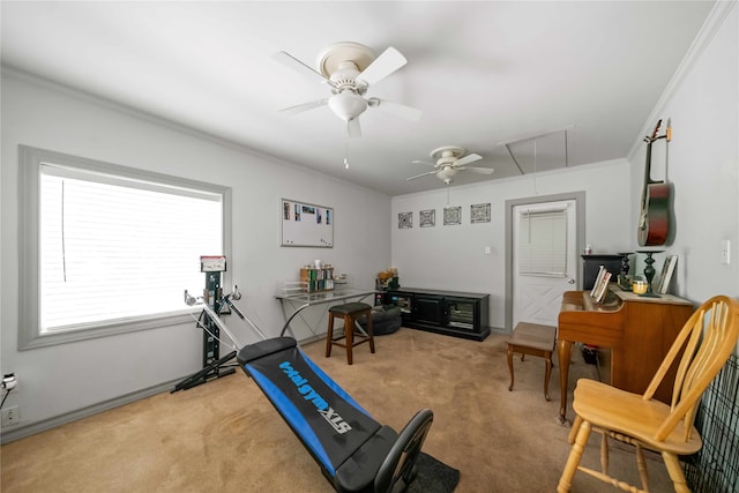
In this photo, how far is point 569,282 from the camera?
12.6 feet

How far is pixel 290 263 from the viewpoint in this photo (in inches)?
145

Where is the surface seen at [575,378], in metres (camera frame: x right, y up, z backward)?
(2.08, -1.33, -2.71)

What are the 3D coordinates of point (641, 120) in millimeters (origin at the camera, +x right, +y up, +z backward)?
(2490, 1152, -2457)

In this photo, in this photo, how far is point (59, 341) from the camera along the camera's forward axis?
6.63ft

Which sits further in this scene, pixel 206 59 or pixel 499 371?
pixel 499 371

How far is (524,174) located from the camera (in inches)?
163

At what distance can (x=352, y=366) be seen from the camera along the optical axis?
3031 millimetres

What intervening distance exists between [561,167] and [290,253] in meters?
4.02

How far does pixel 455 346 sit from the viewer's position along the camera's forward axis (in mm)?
3707

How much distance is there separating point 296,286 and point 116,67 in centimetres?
267

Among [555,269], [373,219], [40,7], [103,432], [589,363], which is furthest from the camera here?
[373,219]

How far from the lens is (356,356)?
3354 millimetres

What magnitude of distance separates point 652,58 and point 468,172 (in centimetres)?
236

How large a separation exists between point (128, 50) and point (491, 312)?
198 inches

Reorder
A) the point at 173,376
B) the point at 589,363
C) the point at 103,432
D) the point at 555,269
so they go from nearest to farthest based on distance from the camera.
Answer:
the point at 103,432, the point at 173,376, the point at 589,363, the point at 555,269

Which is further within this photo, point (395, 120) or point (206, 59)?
point (395, 120)

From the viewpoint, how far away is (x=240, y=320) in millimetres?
3119

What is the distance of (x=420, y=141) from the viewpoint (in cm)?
293

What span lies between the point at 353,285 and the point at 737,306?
4053 mm

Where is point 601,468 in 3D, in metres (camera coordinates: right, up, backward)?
(1.38, -1.32, -1.60)

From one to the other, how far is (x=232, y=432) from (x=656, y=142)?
4.19 m

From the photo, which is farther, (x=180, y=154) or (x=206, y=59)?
(x=180, y=154)
